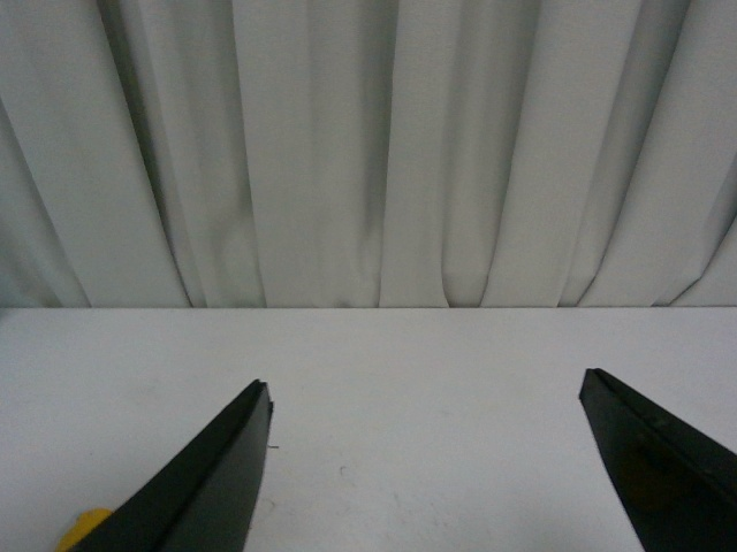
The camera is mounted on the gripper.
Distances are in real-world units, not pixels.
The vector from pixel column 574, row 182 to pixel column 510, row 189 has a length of 62 mm.
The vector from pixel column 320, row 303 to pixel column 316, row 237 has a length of 105 mm.
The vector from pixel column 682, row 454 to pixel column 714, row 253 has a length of 592 mm.
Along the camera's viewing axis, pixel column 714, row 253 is 539 mm out.
